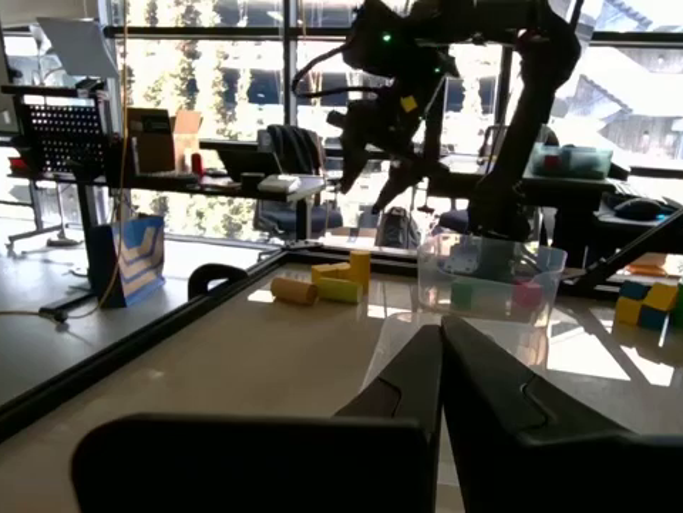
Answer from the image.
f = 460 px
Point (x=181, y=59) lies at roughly 3470 mm from the camera.
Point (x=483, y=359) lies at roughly 79 mm from the camera.
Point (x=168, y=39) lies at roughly 3456 mm from the camera.
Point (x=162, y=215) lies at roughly 3251 mm from the camera.
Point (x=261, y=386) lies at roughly 445 mm from the camera.
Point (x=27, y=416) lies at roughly 388 mm from the camera.
